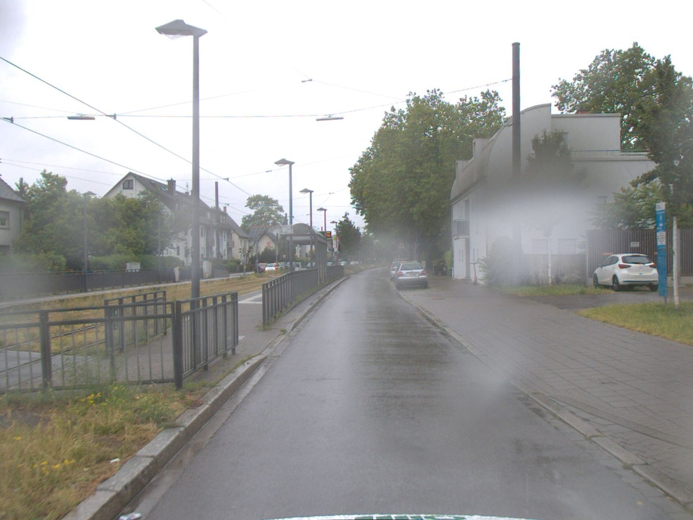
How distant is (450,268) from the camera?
54.8 metres

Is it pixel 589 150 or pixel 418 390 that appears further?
pixel 589 150

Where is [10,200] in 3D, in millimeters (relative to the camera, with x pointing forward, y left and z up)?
(62000, 29243, 4941)

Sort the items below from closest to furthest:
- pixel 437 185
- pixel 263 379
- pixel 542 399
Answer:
pixel 542 399 < pixel 263 379 < pixel 437 185

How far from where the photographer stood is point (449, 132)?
5789 centimetres

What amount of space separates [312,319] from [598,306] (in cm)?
772

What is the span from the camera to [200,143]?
9858 millimetres

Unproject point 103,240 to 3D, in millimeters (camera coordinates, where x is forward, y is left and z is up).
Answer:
(60622, 20744, 1565)

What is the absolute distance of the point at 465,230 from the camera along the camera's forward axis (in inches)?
1780

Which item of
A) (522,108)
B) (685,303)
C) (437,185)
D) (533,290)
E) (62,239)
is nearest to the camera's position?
(685,303)

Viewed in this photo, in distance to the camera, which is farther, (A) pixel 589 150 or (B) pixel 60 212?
(B) pixel 60 212

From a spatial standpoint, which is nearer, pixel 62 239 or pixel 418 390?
pixel 418 390

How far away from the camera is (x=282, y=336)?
1428 centimetres

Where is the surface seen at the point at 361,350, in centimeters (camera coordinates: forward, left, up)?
(1208, -26, -149)

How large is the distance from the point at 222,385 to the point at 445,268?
189 ft

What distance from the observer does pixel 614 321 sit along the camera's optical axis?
1575 centimetres

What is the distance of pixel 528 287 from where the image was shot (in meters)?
28.3

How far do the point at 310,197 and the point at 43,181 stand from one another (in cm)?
4117

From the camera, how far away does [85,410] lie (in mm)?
6762

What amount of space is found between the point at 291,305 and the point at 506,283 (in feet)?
50.5

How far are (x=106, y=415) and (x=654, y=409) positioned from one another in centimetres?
537

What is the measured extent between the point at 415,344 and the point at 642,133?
8408 millimetres

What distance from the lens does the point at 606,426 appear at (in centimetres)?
663
